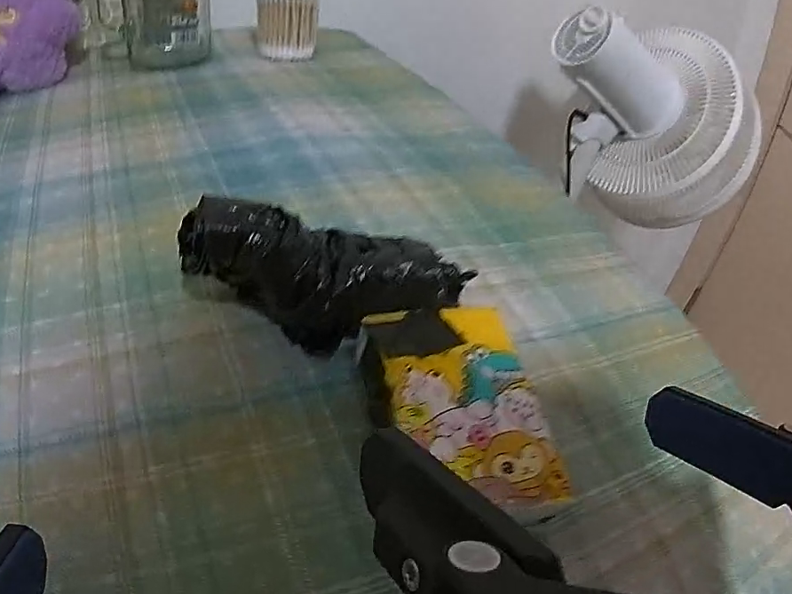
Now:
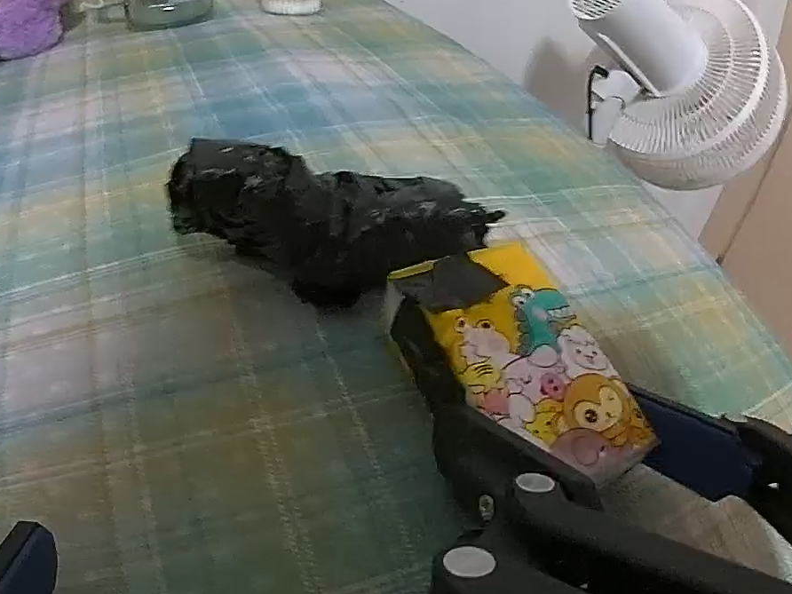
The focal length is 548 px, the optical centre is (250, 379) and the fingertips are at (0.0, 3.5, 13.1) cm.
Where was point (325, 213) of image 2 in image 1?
[315, 267]
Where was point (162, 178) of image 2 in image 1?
[168, 225]
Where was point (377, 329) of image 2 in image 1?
[354, 368]
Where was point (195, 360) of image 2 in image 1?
[200, 391]
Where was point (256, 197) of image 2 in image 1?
[255, 251]
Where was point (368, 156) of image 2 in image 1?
[354, 208]
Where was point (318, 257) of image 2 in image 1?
[307, 305]
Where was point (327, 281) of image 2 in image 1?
[315, 326]
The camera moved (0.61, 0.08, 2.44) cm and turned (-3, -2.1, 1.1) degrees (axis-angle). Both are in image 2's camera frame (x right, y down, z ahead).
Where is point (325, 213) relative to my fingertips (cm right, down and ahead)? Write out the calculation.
Same point in image 1: (315, 267)
Lens distortion: too large to triangulate
Depth by eye ≈ 15.7 cm
Right of the camera ≈ 2.3 cm
Down from the camera ≈ -5.0 cm
Offset = (right, down, depth) - fingertips = (2.3, -5.0, 15.7) - (0.0, 3.5, 13.1) = (2.3, -8.5, 2.6) cm
Between the fingers? no
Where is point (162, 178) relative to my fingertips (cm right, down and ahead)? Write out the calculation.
Same point in image 1: (168, 225)
Lens distortion: small
Corrected for the turn = (168, 225) rotated by (3, 2.1, -1.1) degrees = (184, 196)
Parallax in x = 184 - 162 = 22 px
Pixels from centre = 184 - 250 = -66 px
Depth = (focal length · move right - pixels from centre · move ahead) / parallax = (548 · 0.61 - (-66) · 2.44) / 22 = (334.28 - (-161.04)) / 22 = 495.32 / 22 = 22.5 cm
Right of the camera ≈ -3.8 cm
Down from the camera ≈ -8.8 cm
Offset = (right, down, depth) - fingertips = (-3.8, -8.8, 22.5) - (0.0, 3.5, 13.1) = (-3.8, -12.3, 9.4) cm
Between the fingers? no
